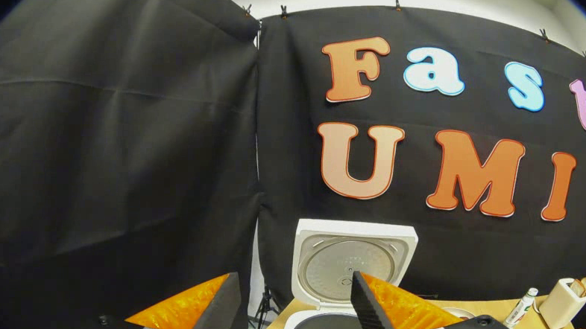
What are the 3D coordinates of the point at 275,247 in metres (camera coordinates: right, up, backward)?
(-0.084, -0.443, -1.059)

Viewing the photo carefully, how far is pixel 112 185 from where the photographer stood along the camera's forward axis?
1.451 ft

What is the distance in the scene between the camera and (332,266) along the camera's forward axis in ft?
1.414

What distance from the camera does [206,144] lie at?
2.497 feet

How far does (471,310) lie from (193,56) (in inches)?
53.79

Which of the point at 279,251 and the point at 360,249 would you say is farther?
the point at 279,251

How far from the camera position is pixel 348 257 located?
0.417m

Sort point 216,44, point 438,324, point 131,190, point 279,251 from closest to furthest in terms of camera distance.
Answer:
1. point 438,324
2. point 131,190
3. point 216,44
4. point 279,251

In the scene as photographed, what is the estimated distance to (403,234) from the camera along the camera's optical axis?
37.8 cm

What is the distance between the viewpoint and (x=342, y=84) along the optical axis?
84.7 centimetres

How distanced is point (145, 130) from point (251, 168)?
1.790ft

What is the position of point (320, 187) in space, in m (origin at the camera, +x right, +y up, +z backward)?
(0.108, -0.102, -0.909)

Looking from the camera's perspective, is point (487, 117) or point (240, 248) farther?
point (240, 248)

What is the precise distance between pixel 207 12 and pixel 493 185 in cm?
123.8

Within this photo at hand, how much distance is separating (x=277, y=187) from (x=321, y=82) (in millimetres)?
528

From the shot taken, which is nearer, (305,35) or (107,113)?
(107,113)

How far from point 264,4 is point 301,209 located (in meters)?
1.200

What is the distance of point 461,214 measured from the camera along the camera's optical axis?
2.126 feet

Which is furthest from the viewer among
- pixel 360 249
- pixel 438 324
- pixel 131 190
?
pixel 131 190

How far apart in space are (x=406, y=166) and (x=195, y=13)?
0.963 meters

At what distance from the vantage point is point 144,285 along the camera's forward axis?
0.506 metres

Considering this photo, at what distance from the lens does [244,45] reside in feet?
3.086

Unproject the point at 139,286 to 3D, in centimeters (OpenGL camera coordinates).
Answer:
(-44.0, -38.2, -48.6)
